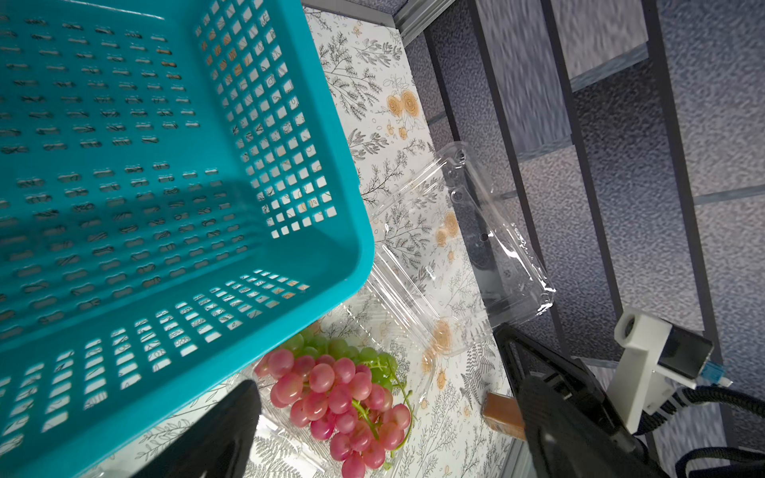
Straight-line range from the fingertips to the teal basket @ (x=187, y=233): 7.5 inches.
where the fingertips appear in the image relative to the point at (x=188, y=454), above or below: Above.
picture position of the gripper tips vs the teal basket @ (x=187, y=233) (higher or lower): Lower.
